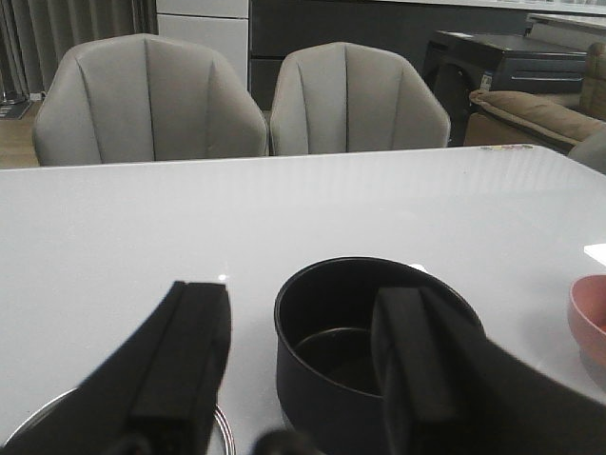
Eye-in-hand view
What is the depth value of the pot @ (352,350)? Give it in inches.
18.4 in
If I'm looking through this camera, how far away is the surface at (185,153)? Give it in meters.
1.129 m
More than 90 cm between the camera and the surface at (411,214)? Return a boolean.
false
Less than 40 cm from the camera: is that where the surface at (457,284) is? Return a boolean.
false
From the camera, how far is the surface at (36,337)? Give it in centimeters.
46.3 cm
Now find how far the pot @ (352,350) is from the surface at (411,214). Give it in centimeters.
33.2 cm
